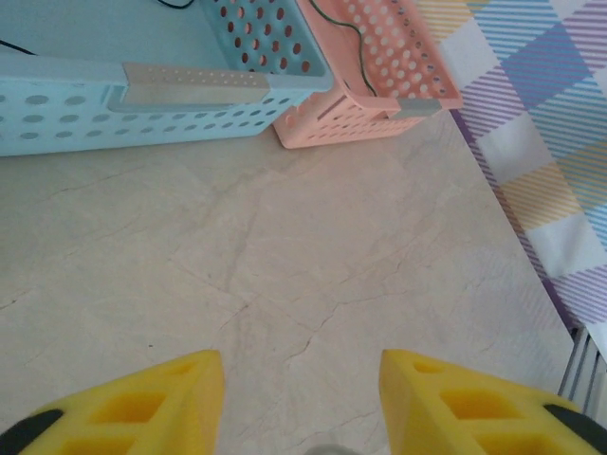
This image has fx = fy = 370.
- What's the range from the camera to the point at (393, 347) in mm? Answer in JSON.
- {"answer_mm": 312}
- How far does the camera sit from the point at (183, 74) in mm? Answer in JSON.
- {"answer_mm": 170}
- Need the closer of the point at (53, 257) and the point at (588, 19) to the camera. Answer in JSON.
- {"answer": "point at (53, 257)"}
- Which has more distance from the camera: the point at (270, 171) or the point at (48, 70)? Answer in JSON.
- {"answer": "point at (270, 171)"}
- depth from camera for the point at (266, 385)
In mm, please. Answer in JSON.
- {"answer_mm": 232}
